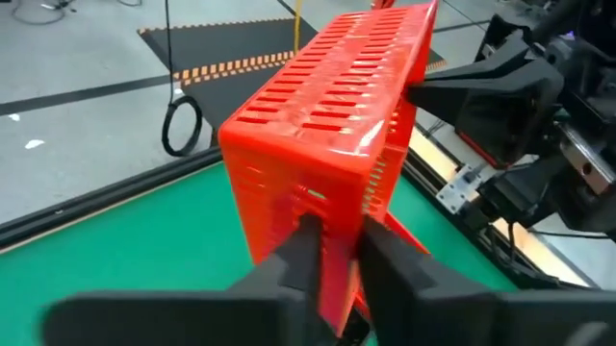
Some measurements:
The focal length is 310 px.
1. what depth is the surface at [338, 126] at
9.7 centimetres
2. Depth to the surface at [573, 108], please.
17.4 centimetres
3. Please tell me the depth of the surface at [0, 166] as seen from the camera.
120.2 centimetres
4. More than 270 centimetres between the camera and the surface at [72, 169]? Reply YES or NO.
NO
